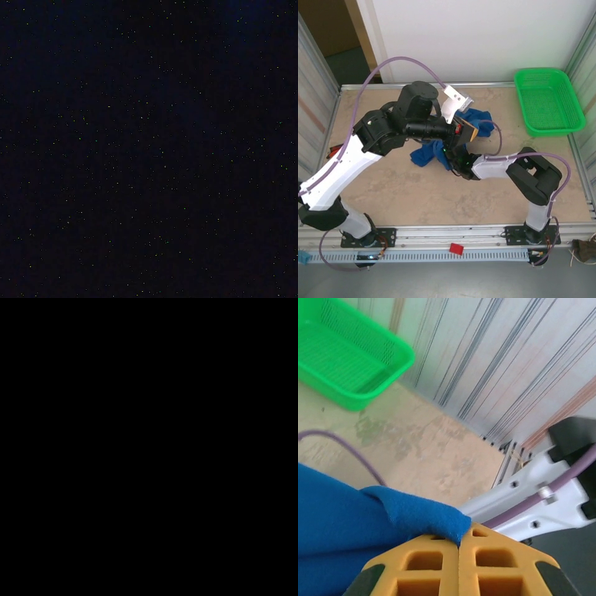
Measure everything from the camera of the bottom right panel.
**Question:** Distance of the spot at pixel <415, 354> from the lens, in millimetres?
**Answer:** 715 millimetres or so.

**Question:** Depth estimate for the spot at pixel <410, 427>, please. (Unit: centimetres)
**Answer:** Roughly 64.5 centimetres from the viewpoint.

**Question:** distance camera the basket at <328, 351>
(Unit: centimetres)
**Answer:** It's 67.4 centimetres away.

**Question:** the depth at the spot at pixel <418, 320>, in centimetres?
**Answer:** About 64.3 centimetres from the camera.

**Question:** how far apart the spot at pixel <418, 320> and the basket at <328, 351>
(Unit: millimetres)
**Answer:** Roughly 264 millimetres.

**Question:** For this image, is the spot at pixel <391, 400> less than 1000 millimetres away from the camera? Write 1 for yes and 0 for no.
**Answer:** 1

